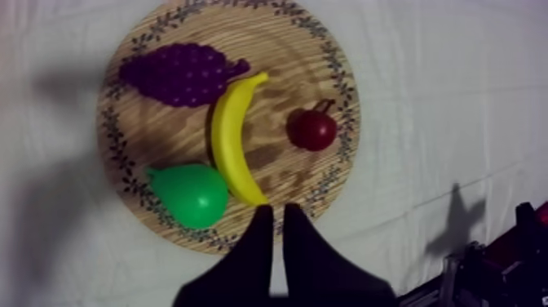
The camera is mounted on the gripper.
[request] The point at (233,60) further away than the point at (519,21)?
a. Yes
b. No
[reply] b
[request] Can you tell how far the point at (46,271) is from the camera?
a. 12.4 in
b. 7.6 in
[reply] a
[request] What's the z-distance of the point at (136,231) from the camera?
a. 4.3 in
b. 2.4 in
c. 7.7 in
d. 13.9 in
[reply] d
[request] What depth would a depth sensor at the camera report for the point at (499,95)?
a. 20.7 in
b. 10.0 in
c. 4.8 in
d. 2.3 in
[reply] a
